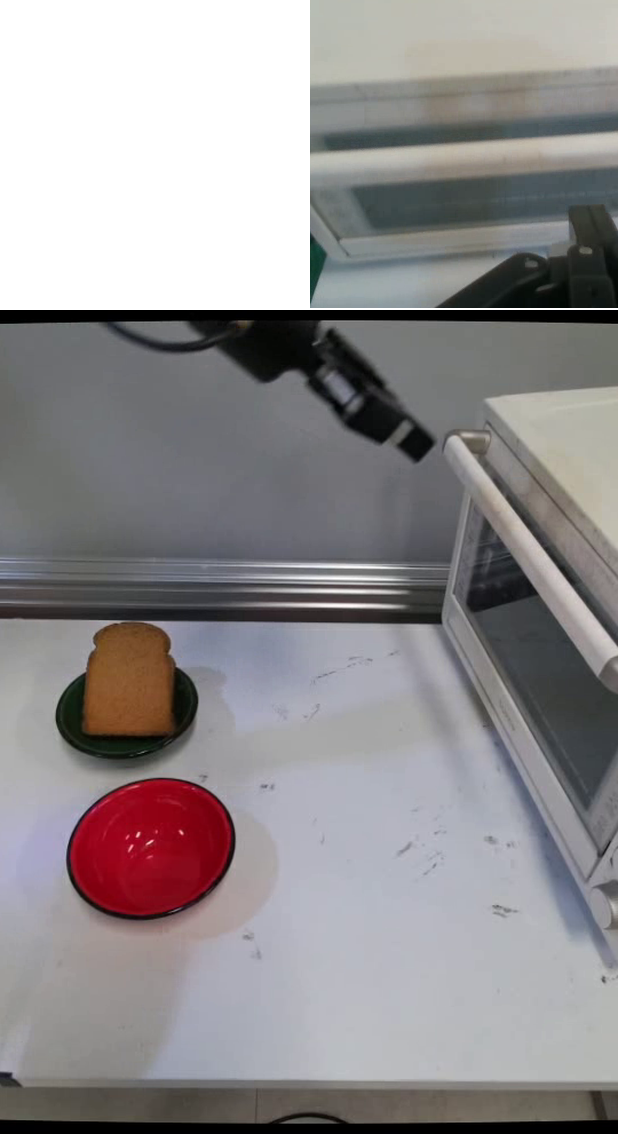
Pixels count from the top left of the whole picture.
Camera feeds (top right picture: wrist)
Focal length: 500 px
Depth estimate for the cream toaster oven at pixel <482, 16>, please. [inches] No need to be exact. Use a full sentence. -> The camera sees the cream toaster oven at pixel <482, 16> at a depth of 14 in.
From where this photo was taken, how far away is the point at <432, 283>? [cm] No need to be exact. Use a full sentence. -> From the viewpoint of this photo, the point at <432, 283> is 57 cm away.
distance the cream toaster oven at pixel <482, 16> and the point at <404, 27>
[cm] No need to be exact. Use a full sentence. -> Between the cream toaster oven at pixel <482, 16> and the point at <404, 27>, the distance is 5 cm.
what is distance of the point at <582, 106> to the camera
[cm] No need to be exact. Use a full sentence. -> In camera coordinates, the point at <582, 106> has a depth of 35 cm.
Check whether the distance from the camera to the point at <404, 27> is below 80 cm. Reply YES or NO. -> YES.
